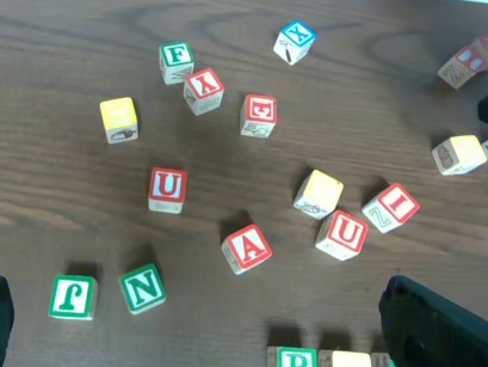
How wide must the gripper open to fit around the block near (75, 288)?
33 millimetres.
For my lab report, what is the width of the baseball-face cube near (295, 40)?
35 millimetres.
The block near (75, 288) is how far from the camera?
293 millimetres.
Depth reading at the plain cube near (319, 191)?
345 millimetres.
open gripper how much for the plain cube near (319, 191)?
34 millimetres.
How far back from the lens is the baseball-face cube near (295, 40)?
421 millimetres.
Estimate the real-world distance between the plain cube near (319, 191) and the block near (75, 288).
219 millimetres.
